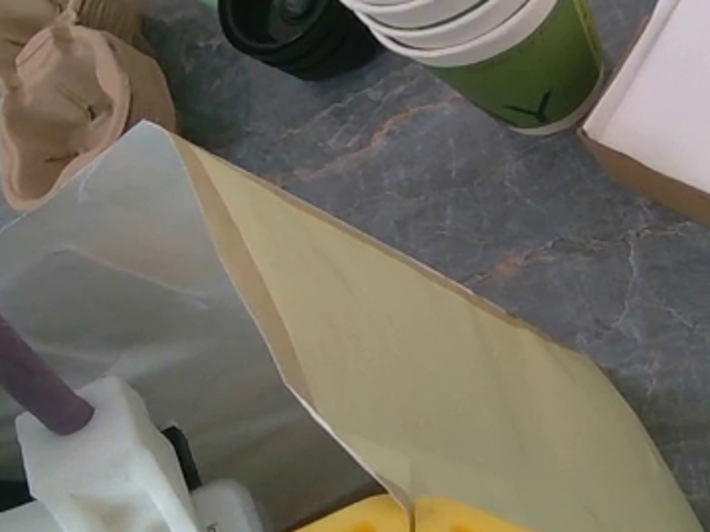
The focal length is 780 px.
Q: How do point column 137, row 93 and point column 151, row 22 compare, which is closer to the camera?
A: Going with point column 137, row 93.
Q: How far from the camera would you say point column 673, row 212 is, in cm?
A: I'd say 33.6 centimeters.
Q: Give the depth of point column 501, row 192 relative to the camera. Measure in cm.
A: 38.5 centimeters or so.
